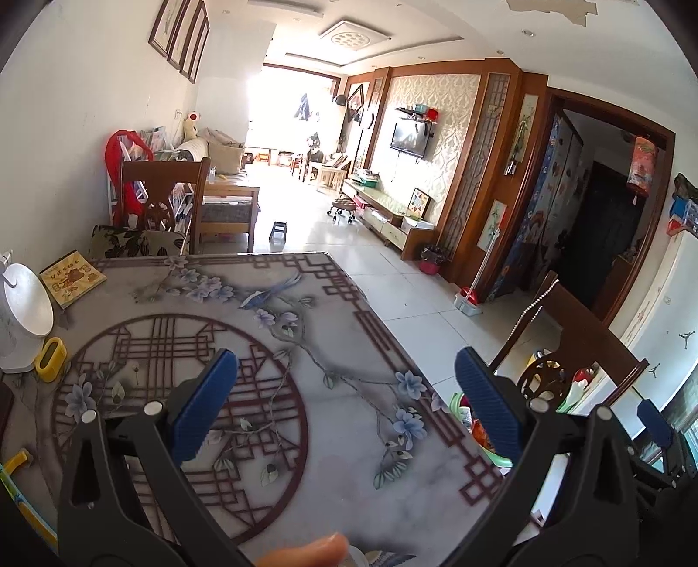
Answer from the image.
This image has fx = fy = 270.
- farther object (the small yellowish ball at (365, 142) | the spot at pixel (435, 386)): not in this picture
- patterned table (x, y): (271, 349)
